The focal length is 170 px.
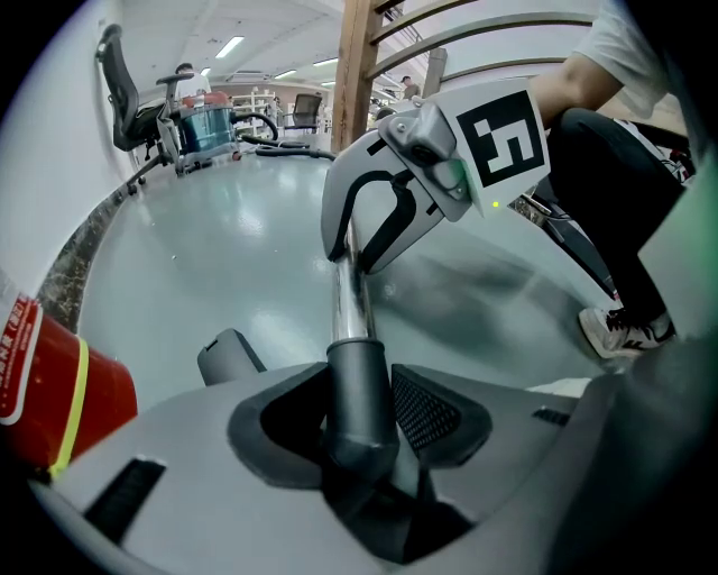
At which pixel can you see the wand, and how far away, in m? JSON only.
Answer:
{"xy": [350, 295], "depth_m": 0.126}

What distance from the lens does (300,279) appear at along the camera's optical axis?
19.9 centimetres

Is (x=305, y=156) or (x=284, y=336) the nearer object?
(x=284, y=336)

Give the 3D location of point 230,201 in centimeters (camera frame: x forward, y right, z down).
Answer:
(33.6, -31.8, -20.4)

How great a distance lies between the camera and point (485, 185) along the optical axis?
3.52 inches

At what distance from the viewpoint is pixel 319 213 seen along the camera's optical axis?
0.317 meters

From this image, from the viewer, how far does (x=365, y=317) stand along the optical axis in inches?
4.63

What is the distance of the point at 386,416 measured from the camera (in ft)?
0.258

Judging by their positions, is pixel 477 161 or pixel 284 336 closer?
pixel 477 161

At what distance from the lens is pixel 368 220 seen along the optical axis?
31.8cm

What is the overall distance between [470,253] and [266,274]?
0.349m

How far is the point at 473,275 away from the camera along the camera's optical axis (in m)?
0.247

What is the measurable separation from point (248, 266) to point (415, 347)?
0.226 meters

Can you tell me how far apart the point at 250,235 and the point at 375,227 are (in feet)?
0.718

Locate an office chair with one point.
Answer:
[119, 84]

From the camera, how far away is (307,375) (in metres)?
0.078

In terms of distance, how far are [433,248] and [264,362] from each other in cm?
29.3

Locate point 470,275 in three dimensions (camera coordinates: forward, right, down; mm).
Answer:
(246, 182, -13)

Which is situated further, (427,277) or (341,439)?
(427,277)
